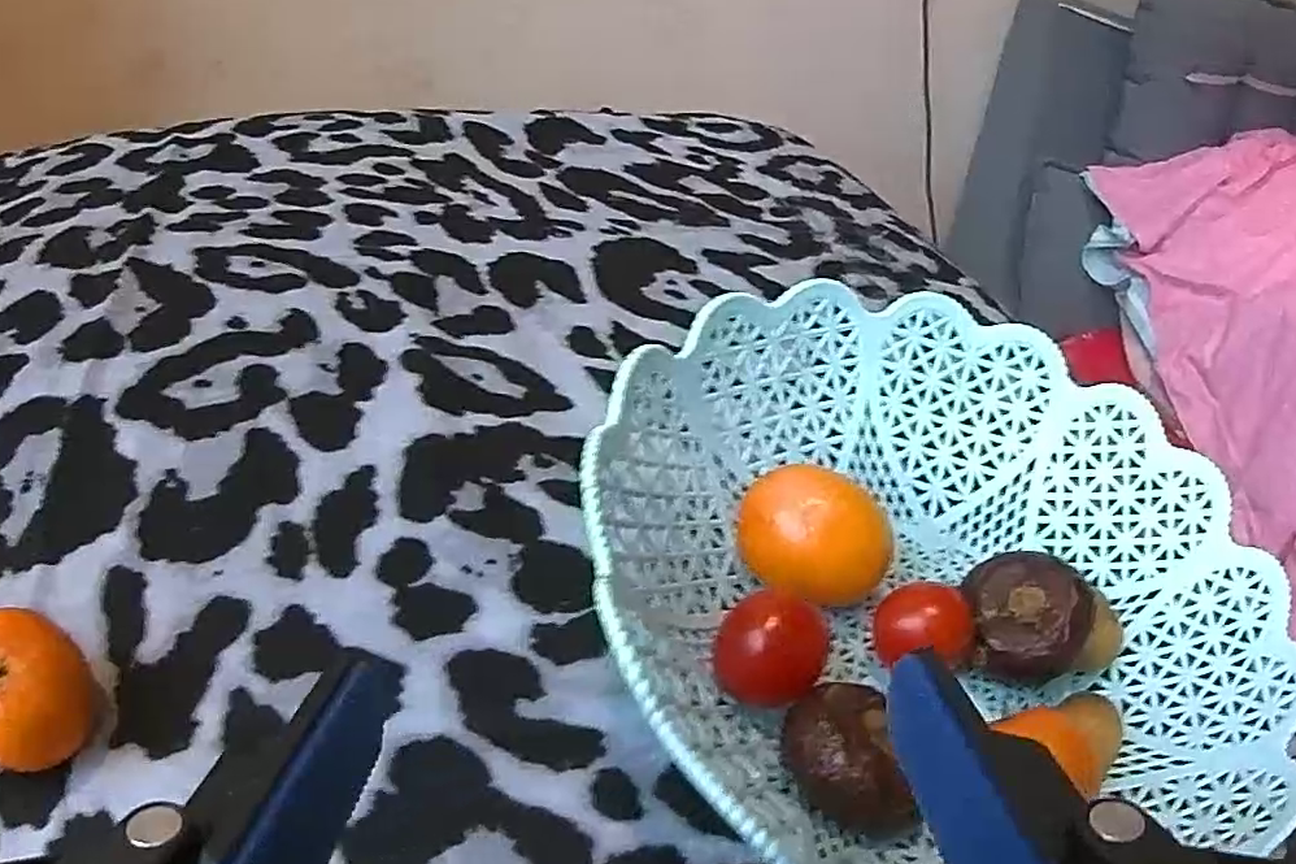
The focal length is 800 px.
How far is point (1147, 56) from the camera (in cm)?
100.5
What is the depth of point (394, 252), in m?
0.324
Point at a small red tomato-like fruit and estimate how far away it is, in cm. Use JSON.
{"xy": [769, 643], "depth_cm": 17.8}
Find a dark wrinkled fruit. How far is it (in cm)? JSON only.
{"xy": [834, 737], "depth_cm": 16.4}
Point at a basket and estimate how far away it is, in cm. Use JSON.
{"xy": [964, 420], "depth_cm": 26.7}
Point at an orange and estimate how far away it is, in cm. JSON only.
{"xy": [812, 532], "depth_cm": 20.3}
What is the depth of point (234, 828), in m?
0.067
